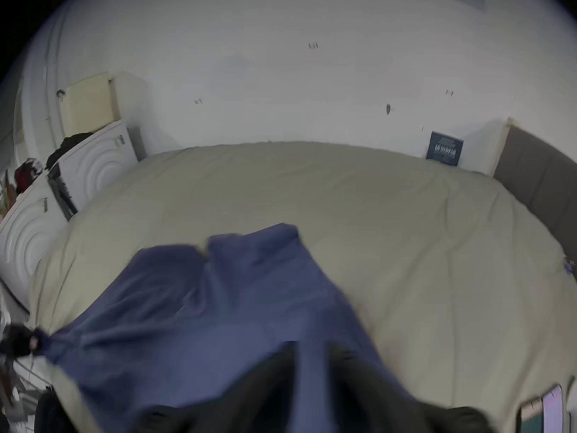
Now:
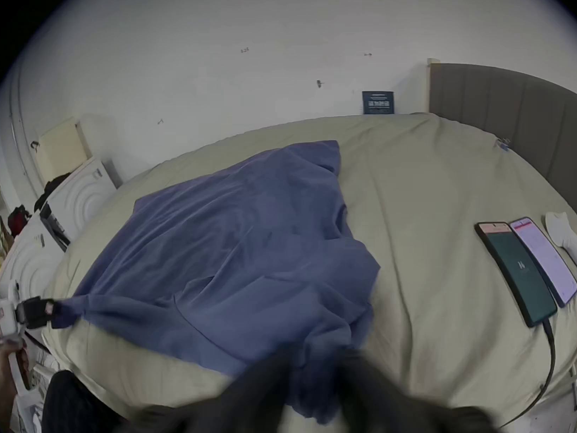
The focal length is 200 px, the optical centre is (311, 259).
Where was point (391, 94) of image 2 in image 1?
[460, 143]
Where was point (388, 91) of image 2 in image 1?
[459, 140]
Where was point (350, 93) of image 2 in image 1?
[419, 130]
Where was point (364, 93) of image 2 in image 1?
[434, 134]
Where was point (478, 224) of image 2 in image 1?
[521, 407]
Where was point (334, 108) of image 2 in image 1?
[398, 141]
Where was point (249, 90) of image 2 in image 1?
[307, 92]
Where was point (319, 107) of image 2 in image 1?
[382, 135]
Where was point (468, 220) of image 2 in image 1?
[515, 399]
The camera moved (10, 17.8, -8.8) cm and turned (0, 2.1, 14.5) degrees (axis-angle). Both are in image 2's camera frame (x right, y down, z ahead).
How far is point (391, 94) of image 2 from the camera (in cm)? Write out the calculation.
In image 1: (460, 143)
Lens distortion: too large to triangulate
Depth by eye ~ 77.9 cm
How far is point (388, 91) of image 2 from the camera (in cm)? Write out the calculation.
In image 1: (459, 140)
Lens distortion: too large to triangulate
Depth by eye ~ 77.2 cm
